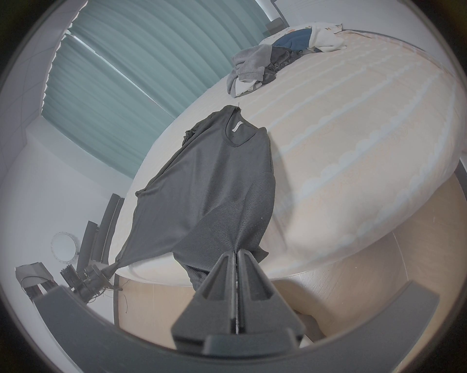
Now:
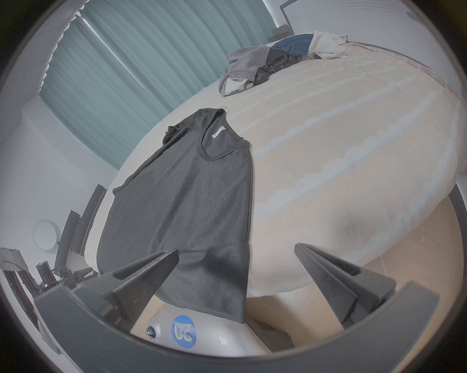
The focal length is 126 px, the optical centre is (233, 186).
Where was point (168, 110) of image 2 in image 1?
[174, 115]
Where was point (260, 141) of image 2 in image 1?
[283, 139]
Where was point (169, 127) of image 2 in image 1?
[186, 132]
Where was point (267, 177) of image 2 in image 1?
[295, 169]
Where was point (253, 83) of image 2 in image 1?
[262, 83]
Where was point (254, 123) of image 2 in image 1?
[273, 123]
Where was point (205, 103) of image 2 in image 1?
[216, 105]
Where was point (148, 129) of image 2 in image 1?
[157, 135]
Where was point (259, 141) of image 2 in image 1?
[282, 140]
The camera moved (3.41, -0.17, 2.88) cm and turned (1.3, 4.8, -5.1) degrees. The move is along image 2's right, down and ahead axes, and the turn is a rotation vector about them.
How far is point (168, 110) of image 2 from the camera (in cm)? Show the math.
Match in image 1: (174, 115)
Lens distortion: too large to triangulate
Estimated depth ≈ 141.8 cm
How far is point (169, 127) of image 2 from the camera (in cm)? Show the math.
Match in image 1: (186, 132)
Lens distortion: too large to triangulate
Estimated depth ≈ 37.5 cm
